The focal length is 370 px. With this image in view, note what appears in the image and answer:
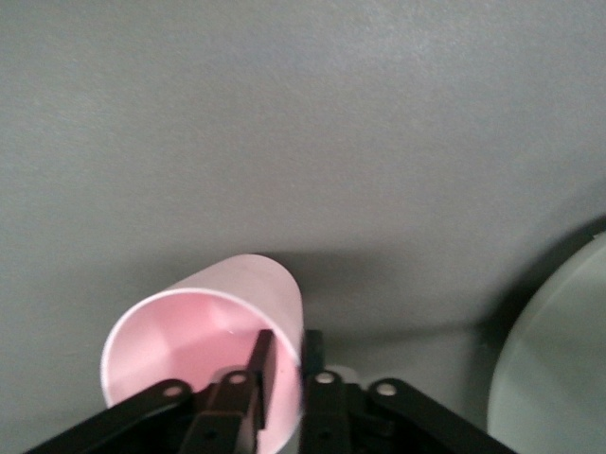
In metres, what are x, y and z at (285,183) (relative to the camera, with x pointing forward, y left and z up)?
(0.200, 0.011, 0.024)

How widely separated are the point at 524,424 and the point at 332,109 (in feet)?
0.592

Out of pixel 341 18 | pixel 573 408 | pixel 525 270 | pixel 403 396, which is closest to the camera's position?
pixel 403 396

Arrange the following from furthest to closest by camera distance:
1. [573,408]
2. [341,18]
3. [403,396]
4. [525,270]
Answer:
[525,270] → [341,18] → [573,408] → [403,396]

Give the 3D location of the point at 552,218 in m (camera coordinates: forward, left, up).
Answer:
(0.198, -0.135, 0.005)

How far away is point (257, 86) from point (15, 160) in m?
0.142

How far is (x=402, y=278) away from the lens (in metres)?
0.208

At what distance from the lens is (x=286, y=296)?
16.2cm

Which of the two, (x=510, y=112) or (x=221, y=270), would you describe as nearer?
(x=221, y=270)

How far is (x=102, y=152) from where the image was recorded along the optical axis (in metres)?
0.200

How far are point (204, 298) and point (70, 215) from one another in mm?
93

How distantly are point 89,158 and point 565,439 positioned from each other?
265 millimetres

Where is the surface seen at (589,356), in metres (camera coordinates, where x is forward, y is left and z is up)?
(0.151, -0.118, -0.053)

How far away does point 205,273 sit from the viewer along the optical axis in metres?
0.153

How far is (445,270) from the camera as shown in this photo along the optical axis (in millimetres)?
206

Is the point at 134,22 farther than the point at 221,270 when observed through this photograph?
Yes

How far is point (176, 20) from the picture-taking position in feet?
0.611

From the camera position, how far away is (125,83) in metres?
0.193

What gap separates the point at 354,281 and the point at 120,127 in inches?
6.08

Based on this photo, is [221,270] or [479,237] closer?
[221,270]

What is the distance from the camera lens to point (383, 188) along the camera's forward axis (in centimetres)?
19.9

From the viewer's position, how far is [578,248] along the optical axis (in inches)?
7.92

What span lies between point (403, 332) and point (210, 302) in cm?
11.2
